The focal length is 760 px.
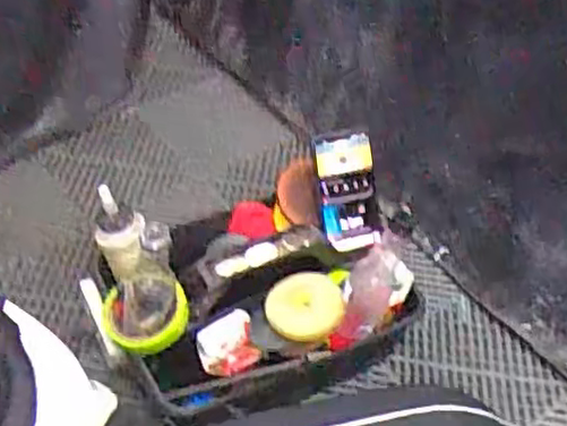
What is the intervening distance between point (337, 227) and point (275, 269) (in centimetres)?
11.4

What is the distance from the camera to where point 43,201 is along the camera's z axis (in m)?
1.13

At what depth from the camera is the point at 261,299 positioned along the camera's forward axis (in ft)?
2.86

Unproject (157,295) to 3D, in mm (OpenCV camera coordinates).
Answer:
(-142, 93, 855)

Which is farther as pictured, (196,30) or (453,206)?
(196,30)

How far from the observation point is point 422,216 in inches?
44.43

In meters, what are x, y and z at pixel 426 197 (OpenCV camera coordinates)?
(0.207, -0.022, 1.112)

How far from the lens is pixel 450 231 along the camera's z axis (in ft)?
3.60

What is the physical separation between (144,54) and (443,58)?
1.985ft

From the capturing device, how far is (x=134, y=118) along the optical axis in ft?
4.25

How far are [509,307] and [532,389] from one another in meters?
0.11

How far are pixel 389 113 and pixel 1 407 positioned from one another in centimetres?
88.2

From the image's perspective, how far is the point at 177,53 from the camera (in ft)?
4.49

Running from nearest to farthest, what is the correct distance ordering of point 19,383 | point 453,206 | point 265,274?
1. point 19,383
2. point 265,274
3. point 453,206

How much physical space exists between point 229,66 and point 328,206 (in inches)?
19.47

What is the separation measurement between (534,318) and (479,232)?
136mm

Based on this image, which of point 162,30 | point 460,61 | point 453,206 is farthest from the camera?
point 162,30

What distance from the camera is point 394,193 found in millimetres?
1140

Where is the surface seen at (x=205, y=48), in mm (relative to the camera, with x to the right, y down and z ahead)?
(-138, -292, 1341)

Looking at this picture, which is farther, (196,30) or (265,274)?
(196,30)

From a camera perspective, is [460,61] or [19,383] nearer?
[19,383]

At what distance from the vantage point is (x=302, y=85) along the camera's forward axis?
125.5cm

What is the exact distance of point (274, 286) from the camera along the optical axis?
0.87 m
